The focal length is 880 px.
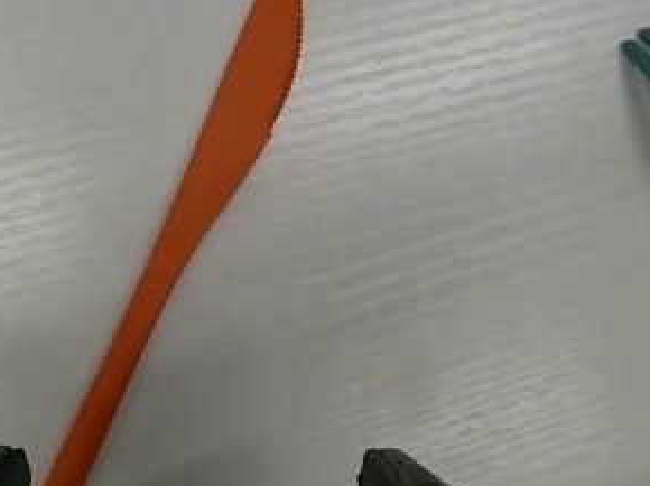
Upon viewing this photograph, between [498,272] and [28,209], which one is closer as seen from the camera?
[28,209]

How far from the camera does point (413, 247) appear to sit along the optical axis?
0.640ft

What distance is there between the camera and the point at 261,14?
18.7cm

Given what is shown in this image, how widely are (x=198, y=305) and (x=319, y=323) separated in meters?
0.027

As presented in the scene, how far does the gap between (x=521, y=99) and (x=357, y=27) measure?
0.039 m

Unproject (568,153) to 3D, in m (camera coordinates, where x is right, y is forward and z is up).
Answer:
(0.052, 0.202, 0.019)

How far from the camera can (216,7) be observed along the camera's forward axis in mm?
186

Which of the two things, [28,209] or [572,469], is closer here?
[28,209]

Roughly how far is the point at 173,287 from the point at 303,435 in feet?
0.142

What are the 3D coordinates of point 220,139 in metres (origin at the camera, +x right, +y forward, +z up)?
(-0.022, 0.185, 0.021)

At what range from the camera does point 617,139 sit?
20.5 cm

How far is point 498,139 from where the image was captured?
0.199 m

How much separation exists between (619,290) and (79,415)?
123mm

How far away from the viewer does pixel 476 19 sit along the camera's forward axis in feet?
0.648

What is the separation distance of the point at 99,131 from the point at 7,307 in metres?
0.041

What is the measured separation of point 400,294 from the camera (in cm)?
19.5

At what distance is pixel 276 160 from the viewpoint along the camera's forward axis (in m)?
0.189

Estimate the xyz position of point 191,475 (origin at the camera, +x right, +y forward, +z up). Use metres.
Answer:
(-0.029, 0.185, -0.051)

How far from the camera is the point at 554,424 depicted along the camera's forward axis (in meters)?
0.203

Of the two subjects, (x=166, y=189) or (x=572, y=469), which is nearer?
(x=166, y=189)
